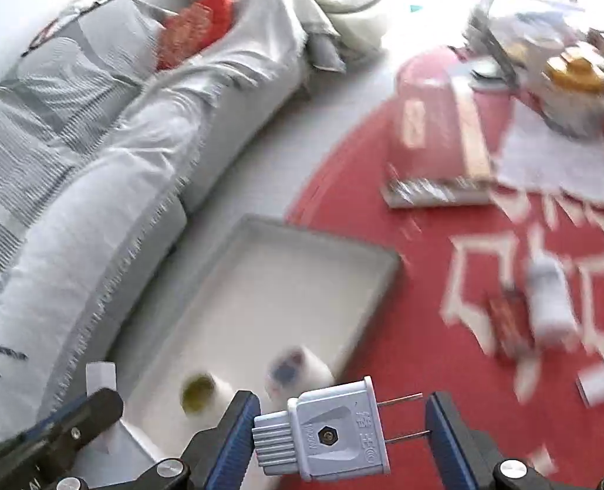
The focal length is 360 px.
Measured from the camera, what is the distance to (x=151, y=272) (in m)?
0.99

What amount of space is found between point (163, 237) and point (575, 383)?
101.3 centimetres

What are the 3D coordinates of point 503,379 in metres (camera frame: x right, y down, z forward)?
(0.161, 0.104, 0.242)

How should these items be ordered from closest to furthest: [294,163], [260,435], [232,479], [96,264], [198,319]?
[232,479] < [260,435] < [198,319] < [96,264] < [294,163]

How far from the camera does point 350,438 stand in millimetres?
95

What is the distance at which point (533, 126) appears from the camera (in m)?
0.41

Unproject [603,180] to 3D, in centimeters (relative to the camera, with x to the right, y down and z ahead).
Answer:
(35.3, -9.6, 32.0)

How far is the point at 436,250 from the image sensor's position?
0.35 metres

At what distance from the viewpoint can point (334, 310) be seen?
342 millimetres

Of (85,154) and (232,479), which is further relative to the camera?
(85,154)

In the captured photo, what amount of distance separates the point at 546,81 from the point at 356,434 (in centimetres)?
50.7

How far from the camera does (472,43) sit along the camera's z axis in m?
0.48

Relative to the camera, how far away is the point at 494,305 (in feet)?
0.91

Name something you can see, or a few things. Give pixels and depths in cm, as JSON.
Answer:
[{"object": "tray", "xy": [292, 268], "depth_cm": 39.7}, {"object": "pale grey two-pin electric plug", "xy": [330, 435], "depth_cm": 9.7}]

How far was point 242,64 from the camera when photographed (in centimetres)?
112.2

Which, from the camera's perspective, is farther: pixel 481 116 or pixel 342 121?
pixel 342 121

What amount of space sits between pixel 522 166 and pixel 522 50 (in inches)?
13.51

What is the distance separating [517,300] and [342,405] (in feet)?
0.80
